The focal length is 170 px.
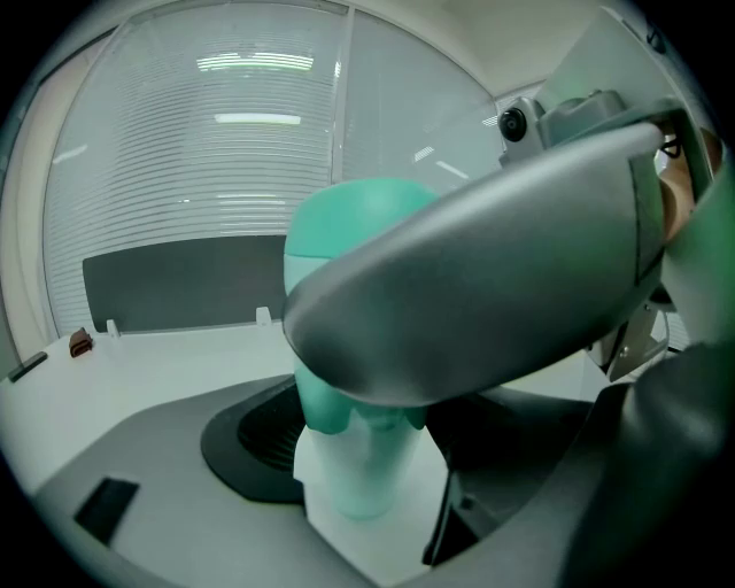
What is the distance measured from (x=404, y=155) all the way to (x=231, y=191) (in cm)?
62.5

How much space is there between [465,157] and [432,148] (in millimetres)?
217

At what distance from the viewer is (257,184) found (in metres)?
0.404

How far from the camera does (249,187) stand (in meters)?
0.397

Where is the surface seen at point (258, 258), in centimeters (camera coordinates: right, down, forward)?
(-28.8, -8.6, 42.0)

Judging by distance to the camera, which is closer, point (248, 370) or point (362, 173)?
point (248, 370)

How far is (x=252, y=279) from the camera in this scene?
0.424 metres

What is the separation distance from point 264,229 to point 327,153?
12.40 inches

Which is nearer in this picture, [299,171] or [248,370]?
[248,370]

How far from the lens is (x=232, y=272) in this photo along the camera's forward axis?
396mm

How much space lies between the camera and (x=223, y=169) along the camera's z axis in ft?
1.138

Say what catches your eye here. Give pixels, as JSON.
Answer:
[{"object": "cup", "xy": [360, 478]}]

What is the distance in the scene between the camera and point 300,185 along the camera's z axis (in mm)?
459

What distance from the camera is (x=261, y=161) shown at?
0.390 meters

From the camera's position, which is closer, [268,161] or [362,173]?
[268,161]

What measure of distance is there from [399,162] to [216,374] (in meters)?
0.835

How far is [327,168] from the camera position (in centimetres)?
47.9

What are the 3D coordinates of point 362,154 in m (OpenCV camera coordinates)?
(-0.014, -0.473, 0.510)
